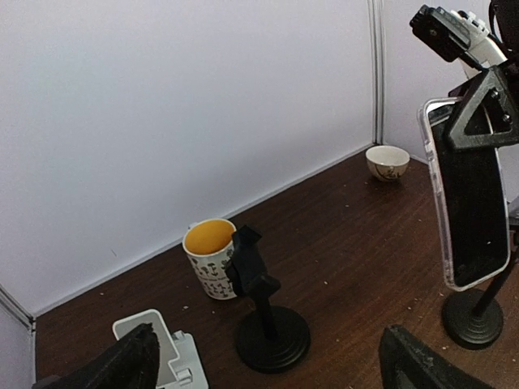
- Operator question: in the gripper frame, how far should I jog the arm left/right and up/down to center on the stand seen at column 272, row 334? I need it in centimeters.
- Right: 0.6 cm; down: 23.0 cm.
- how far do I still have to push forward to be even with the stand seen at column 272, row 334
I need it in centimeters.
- Approx. 18.5 cm.
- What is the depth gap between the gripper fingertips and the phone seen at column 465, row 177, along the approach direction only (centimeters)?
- Approx. 10.3 cm.
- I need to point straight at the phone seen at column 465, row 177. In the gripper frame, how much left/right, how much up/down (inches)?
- Right: 6.0 in; up: 1.3 in.
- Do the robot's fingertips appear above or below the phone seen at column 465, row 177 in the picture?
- Below.
